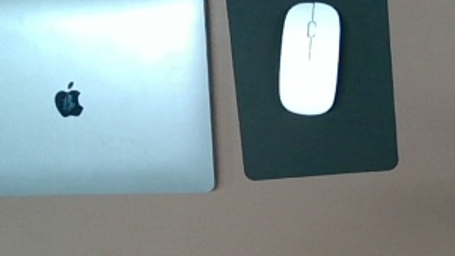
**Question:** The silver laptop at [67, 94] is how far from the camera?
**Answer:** 61.9 cm

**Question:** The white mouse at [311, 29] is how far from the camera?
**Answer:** 58.2 cm

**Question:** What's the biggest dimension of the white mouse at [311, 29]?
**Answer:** 11.2 cm

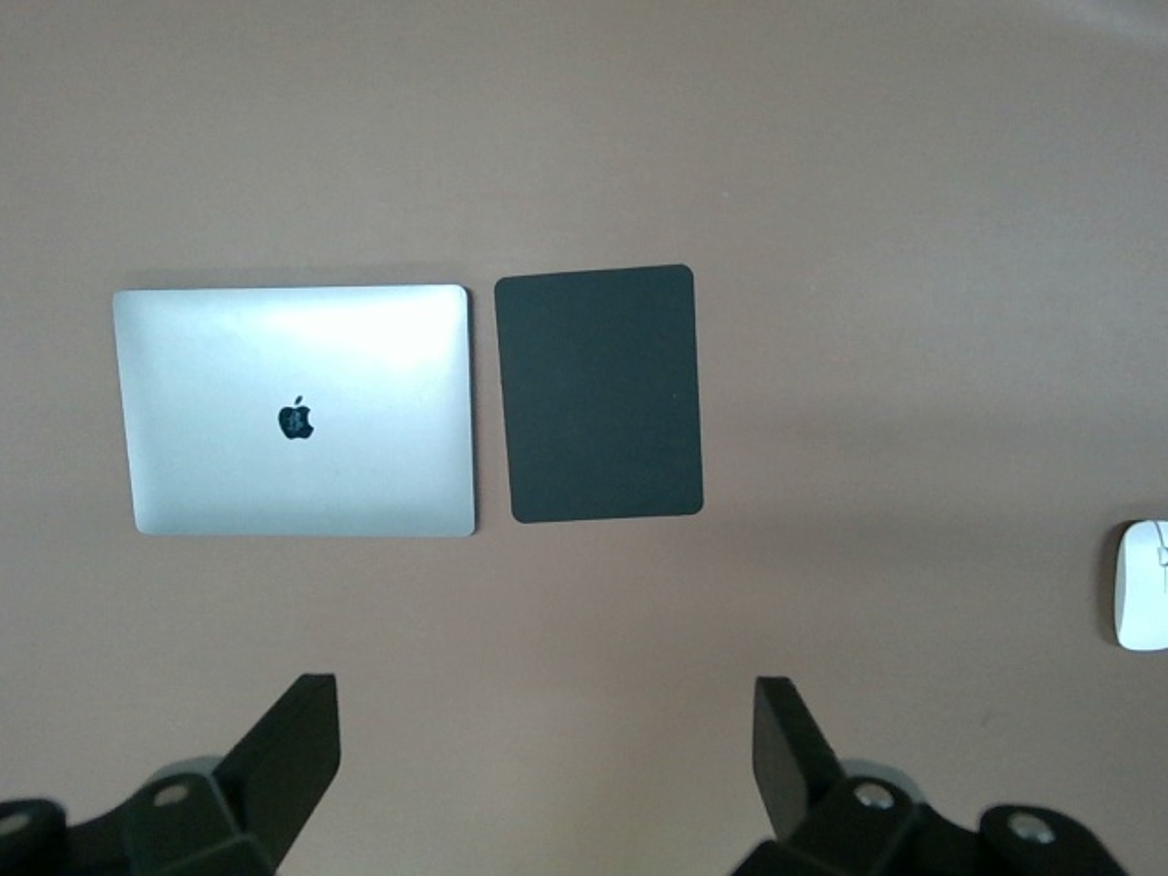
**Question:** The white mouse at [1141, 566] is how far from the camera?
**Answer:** 57.4 cm

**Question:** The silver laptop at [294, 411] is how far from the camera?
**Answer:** 60.3 cm

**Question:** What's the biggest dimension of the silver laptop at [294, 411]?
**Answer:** 30.7 cm

